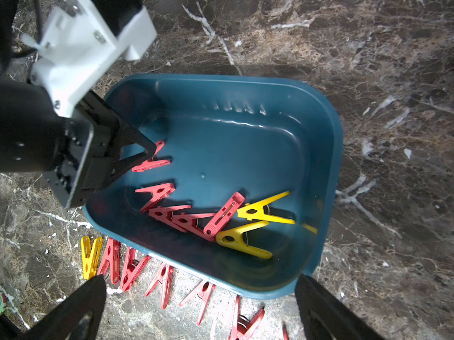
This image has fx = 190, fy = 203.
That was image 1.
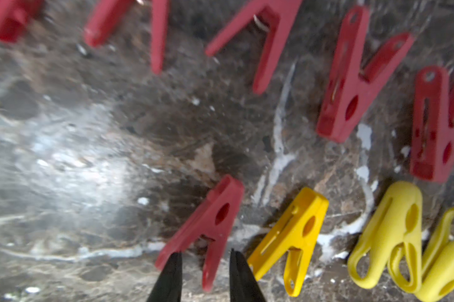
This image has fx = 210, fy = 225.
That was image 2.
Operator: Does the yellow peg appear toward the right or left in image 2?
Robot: right
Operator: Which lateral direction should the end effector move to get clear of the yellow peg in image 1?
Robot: right
